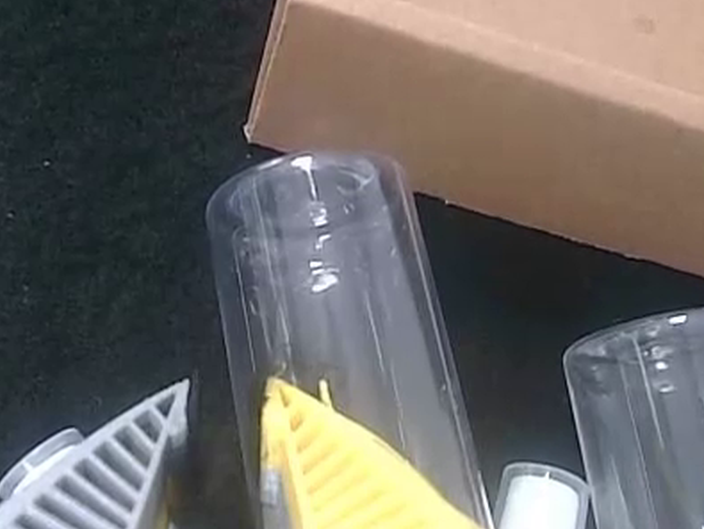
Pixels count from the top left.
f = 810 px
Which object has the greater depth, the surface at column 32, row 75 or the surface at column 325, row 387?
the surface at column 32, row 75
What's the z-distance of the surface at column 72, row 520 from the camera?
about 9.6cm
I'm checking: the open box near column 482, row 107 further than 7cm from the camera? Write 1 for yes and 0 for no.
1
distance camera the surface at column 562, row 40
about 23.4cm
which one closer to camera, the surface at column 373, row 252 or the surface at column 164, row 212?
the surface at column 373, row 252
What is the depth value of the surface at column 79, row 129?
about 19.1cm
